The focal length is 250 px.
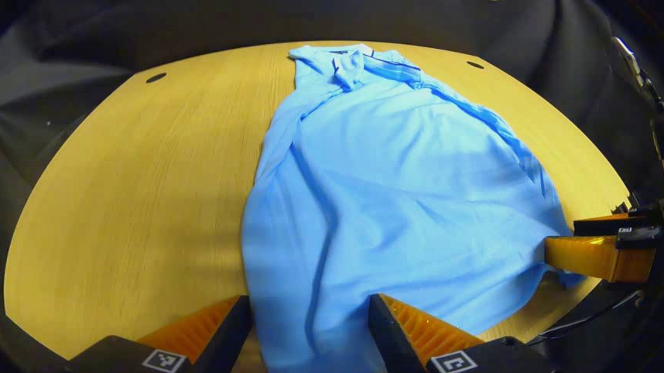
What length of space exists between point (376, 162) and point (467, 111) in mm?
193

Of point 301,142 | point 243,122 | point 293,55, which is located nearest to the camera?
point 301,142

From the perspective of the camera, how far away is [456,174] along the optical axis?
215mm

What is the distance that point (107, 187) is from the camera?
0.193 meters

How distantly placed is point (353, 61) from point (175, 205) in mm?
374

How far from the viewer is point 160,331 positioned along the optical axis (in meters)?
0.076

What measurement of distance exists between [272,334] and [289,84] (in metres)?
0.350

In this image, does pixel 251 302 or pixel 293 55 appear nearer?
pixel 251 302

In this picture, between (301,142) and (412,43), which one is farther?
(412,43)

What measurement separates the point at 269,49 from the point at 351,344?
0.629 meters

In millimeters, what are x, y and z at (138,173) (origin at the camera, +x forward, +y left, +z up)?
(208, 204, 18)

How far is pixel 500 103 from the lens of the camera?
35.9 cm

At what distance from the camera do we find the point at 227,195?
7.58 inches

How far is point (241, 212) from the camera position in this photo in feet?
0.595

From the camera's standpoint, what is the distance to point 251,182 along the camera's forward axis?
0.203 m

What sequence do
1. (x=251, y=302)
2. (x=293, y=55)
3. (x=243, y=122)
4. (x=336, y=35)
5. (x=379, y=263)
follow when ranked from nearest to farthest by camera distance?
1. (x=251, y=302)
2. (x=379, y=263)
3. (x=243, y=122)
4. (x=293, y=55)
5. (x=336, y=35)

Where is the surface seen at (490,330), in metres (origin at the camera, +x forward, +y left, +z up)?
(0.121, -0.115, -0.112)

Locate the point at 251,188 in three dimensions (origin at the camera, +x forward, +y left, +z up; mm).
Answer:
(197, 65, -1)

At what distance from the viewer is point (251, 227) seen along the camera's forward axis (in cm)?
17.1

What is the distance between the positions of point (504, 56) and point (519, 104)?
0.469 m

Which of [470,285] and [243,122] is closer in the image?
[470,285]

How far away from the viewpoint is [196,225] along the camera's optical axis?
171 mm

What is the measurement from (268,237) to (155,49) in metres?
0.662
